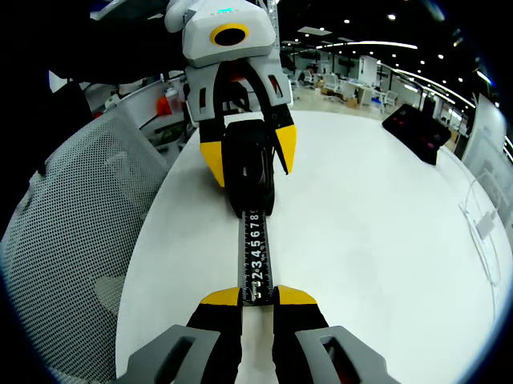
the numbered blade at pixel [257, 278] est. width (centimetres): 2
